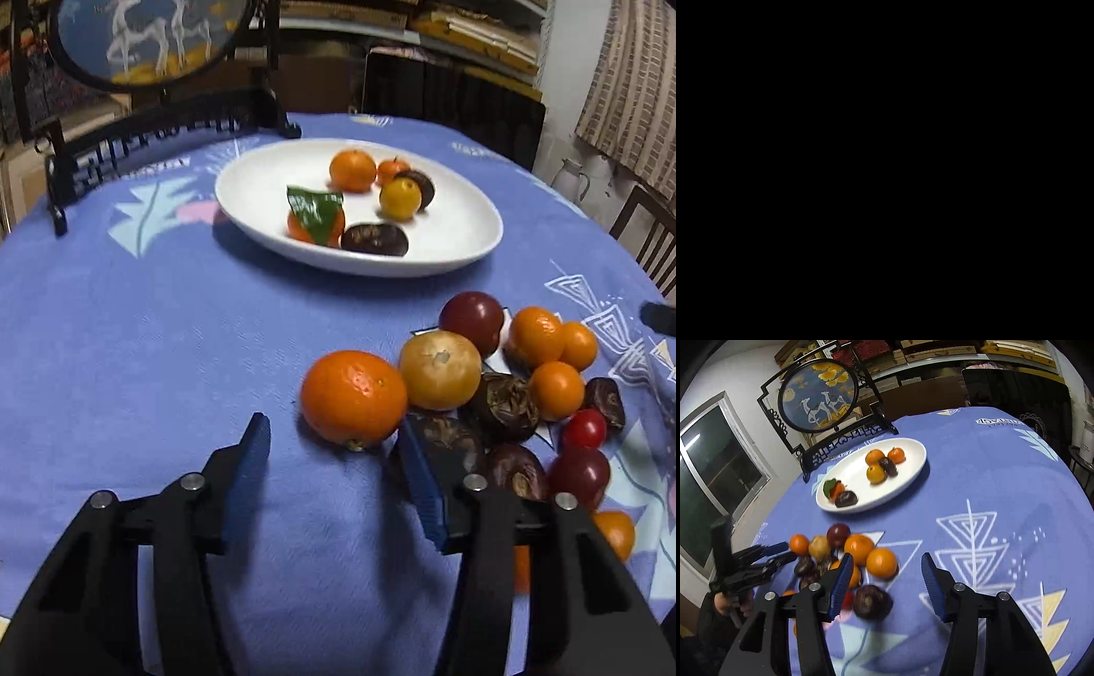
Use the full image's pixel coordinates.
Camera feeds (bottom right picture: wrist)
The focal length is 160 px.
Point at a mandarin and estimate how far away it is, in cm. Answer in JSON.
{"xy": [881, 562], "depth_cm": 17.1}
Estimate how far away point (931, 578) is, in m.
0.093
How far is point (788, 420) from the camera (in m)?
0.431
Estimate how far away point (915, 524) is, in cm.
22.5
